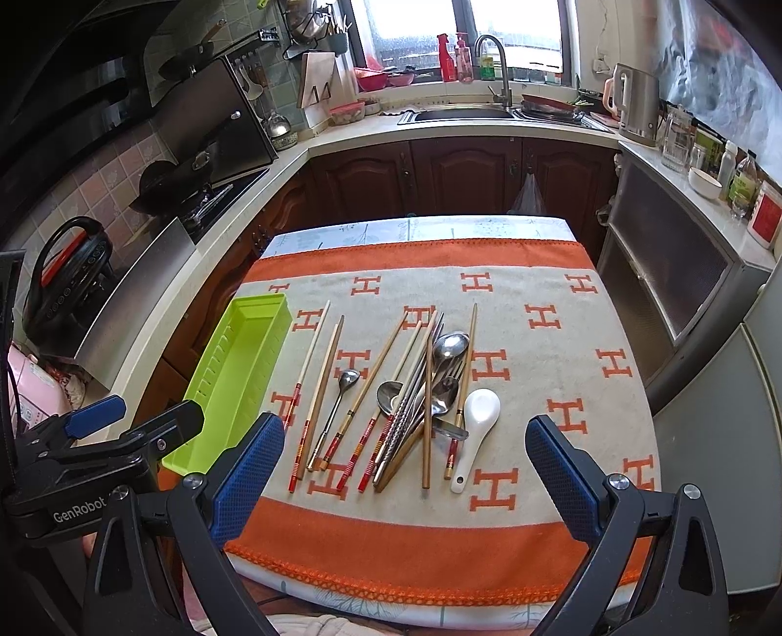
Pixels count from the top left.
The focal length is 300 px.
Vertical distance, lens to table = 31.2 centimetres.
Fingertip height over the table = 18.9 centimetres.
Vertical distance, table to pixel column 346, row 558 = 0.0 centimetres.
